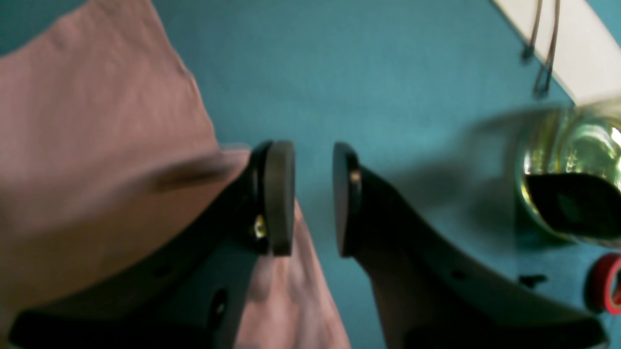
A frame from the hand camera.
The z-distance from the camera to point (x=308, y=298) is 18 cm.
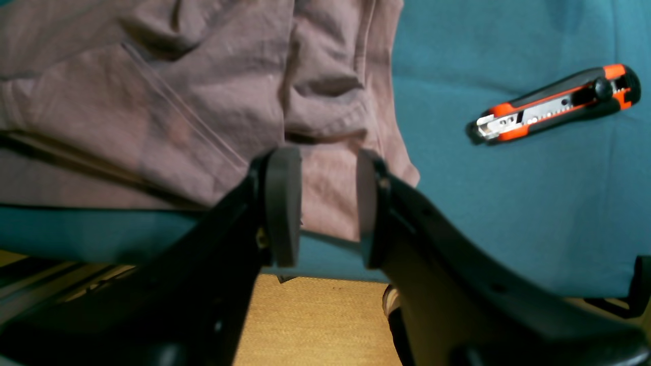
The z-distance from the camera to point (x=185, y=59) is 18 cm.
